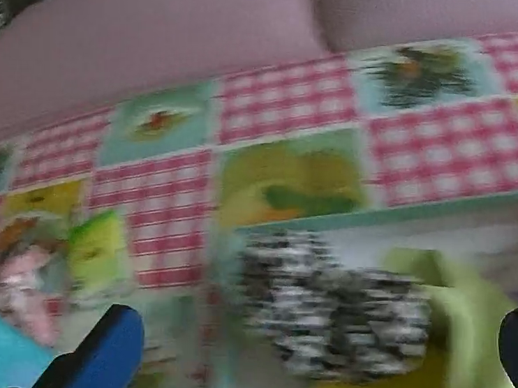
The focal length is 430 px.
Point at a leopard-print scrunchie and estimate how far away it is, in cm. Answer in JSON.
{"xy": [330, 319], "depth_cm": 18.7}
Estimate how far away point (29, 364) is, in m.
0.206
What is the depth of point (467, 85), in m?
0.336
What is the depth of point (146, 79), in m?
0.447
